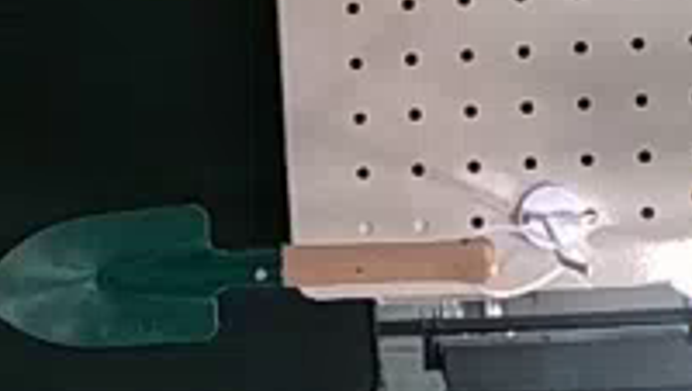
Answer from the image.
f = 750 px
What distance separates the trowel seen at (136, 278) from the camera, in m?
approximately 0.320 metres
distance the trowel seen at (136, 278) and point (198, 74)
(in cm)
approximately 14.3 centimetres
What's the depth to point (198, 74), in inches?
approximately 16.4 inches
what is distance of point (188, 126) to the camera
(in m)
approximately 0.420 metres
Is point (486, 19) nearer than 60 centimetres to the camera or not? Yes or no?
yes
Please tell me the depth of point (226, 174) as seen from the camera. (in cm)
approximately 42.1 centimetres
